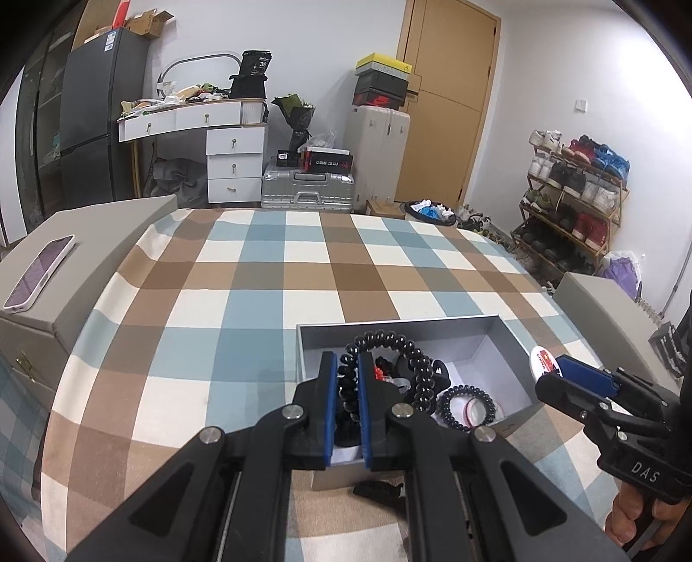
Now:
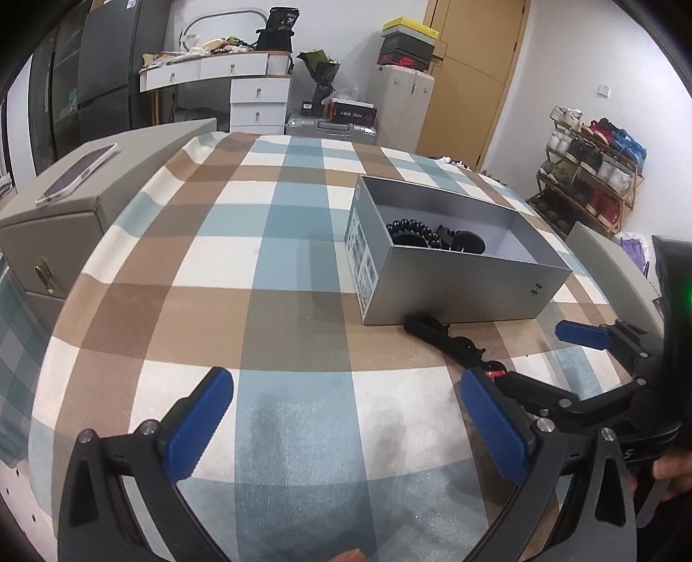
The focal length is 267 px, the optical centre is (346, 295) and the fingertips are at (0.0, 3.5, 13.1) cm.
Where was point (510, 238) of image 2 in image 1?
[487, 345]
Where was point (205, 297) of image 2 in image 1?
[162, 457]
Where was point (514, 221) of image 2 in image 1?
[492, 326]
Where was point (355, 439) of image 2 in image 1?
out of view
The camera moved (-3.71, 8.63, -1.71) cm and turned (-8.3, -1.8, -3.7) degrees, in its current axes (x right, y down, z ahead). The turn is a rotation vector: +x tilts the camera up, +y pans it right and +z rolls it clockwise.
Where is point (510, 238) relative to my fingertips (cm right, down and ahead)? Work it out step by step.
Match in image 1: (487, 345)
Lens distortion: too large to triangulate
Depth ≈ 24.8 cm
Right of the camera ≈ 18.1 cm
Down from the camera ≈ -6.3 cm
From the fingertips = (right, down, depth) - fingertips = (18.1, -6.3, 24.8) - (0.0, 3.5, 13.1) = (18.1, -9.8, 11.7) cm
Between the fingers? no
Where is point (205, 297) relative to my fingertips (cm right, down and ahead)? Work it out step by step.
Match in image 1: (162, 457)
Lens distortion: too large to triangulate
Depth ≈ 16.6 cm
Right of the camera ≈ -9.7 cm
Down from the camera ≈ 0.2 cm
From the fingertips = (right, down, depth) - fingertips = (-9.7, 0.2, 16.6) - (0.0, 3.5, 13.1) = (-9.7, -3.3, 3.5) cm
Between the fingers? no
